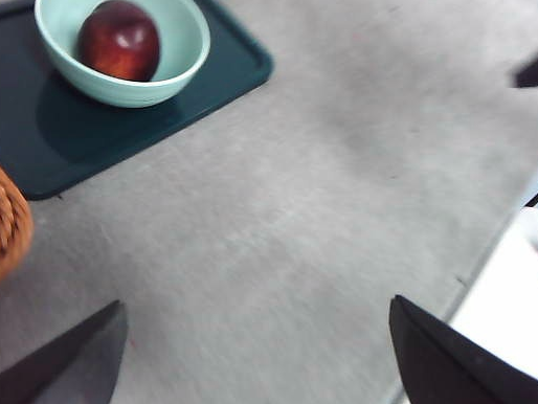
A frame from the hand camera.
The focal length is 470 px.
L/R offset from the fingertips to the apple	4.0 inches to the left
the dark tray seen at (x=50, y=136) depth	13.4 inches
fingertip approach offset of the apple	9.8 inches
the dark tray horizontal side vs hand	Left
